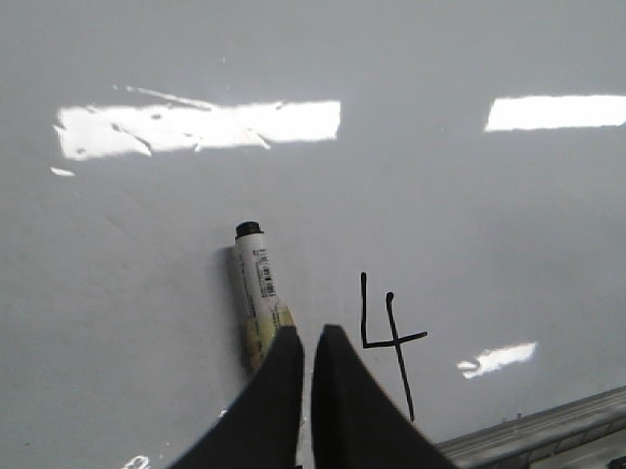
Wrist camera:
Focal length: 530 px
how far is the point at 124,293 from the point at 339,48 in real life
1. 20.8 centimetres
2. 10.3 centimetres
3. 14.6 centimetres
1.
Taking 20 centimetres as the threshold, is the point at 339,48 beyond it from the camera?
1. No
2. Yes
2.
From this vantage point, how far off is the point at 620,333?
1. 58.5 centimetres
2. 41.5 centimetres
2.
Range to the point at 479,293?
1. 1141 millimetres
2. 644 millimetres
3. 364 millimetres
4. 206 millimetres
3.
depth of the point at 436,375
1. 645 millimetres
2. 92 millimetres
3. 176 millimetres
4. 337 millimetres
4.
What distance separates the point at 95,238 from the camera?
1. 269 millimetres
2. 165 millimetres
1.
